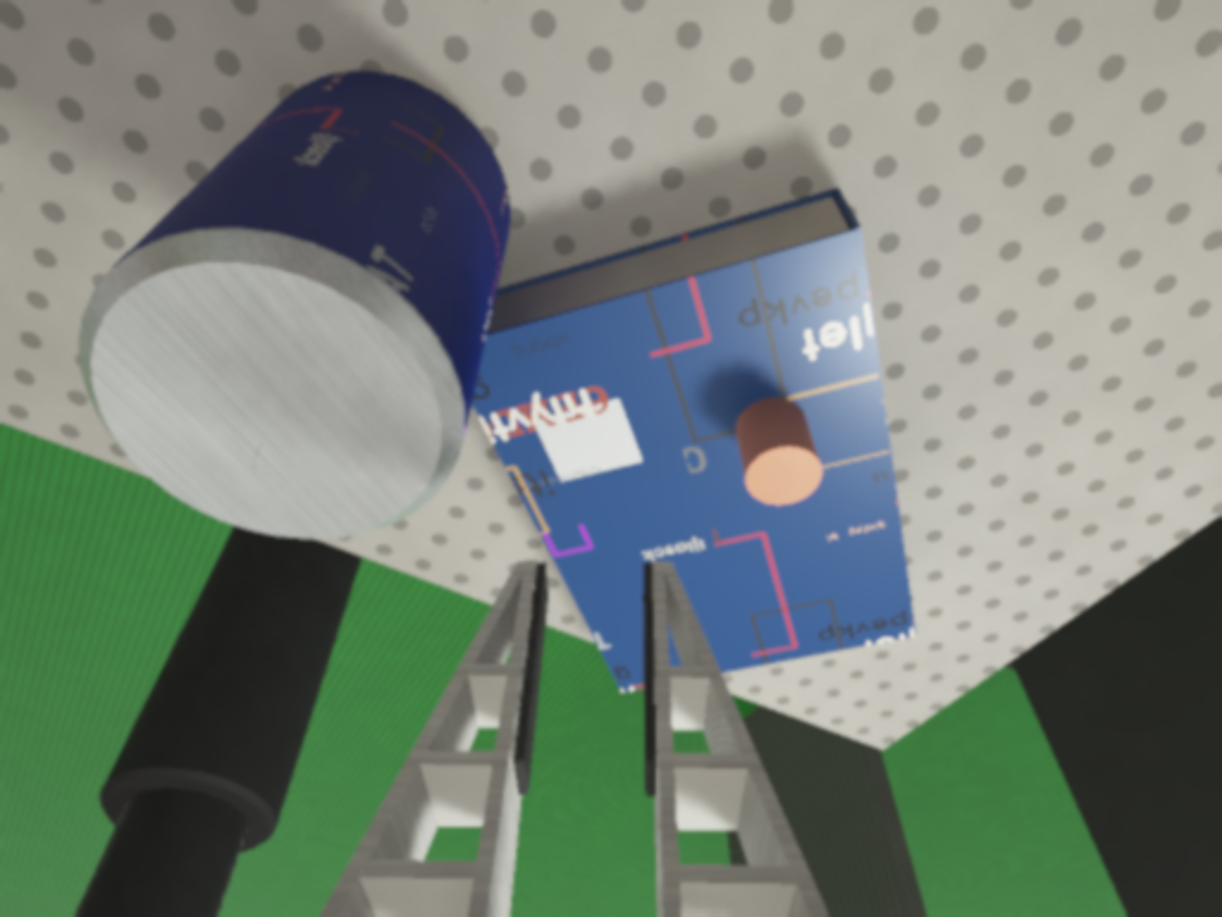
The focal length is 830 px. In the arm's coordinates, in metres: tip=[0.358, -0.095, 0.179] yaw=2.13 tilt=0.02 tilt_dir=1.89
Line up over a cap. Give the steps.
Cap: pixel (776, 452)
Going straight down, the gripper lands at: (599, 324)
Error right in the image ≈ 0.052 m
Error up in the image ≈ -0.029 m
Image right, in the arm's axes = (cos(yaw), sin(yaw)) = (cos(2.13), sin(2.13)) = (-0.531, 0.848)
Image up, in the arm's axes = (-sin(yaw), cos(yaw)) = (-0.848, -0.531)
Move = error right × image right + error up × image up = 0.052 × (-0.531, 0.848) + (-0.029) × (-0.848, -0.531) = (-0.003, 0.059) m
Target = tip + move = (0.358, -0.095) + (-0.003, 0.059) = (0.355, -0.036) m
Distance to move = √((-0.003)² + 0.059²) = 0.059 m
Lined up before moving (within 0.02 m)? 0.059 ≥ 0.02, so no
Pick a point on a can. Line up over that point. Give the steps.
Can: pixel (309, 314)
Going straight down, the gripper lands at: (599, 324)
Error right in the image ≈ -0.050 m
Error up in the image ≈ 0.049 m
Image right, in the arm's axes = (cos(yaw), sin(yaw)) = (cos(2.13), sin(2.13)) = (-0.531, 0.848)
Image up, in the arm's axes = (-sin(yaw), cos(yaw)) = (-0.848, -0.531)
Move = error right × image right + error up × image up = -0.050 × (-0.531, 0.848) + 0.049 × (-0.848, -0.531) = (-0.015, -0.068) m
Target = tip + move = (0.358, -0.095) + (-0.015, -0.068) = (0.343, -0.163) m
Distance to move = √((-0.015)² + (-0.068)²) = 0.070 m
Lined up before moving (within 0.02 m)? 0.070 ≥ 0.02, so no
